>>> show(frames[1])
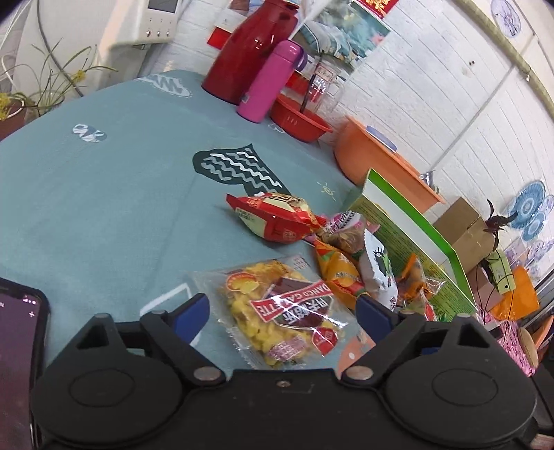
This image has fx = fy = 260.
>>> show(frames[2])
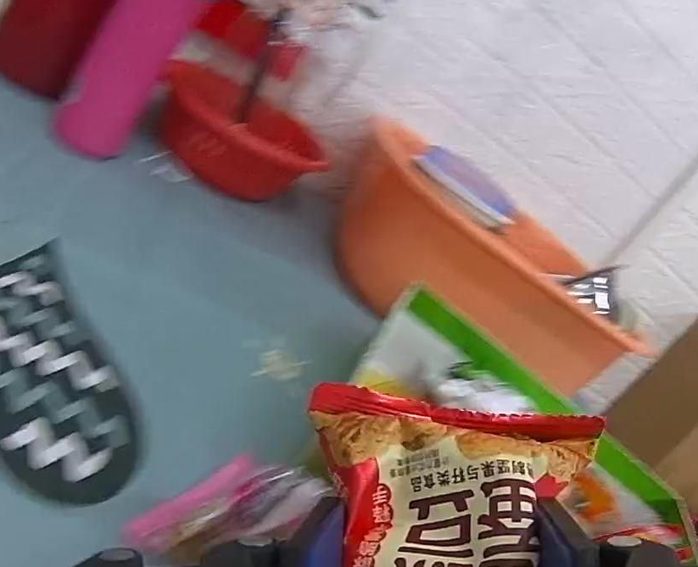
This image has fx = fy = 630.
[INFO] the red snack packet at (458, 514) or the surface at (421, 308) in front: red snack packet at (458, 514)
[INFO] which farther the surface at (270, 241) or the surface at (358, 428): surface at (270, 241)
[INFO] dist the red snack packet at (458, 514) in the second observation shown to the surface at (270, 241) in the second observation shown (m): 0.40
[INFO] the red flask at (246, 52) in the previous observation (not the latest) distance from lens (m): 0.46
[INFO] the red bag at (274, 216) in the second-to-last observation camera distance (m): 0.23
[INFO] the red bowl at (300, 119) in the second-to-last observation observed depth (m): 0.54
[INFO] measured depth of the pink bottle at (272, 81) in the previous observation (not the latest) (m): 0.45
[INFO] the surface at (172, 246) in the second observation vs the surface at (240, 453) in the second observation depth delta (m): 0.12
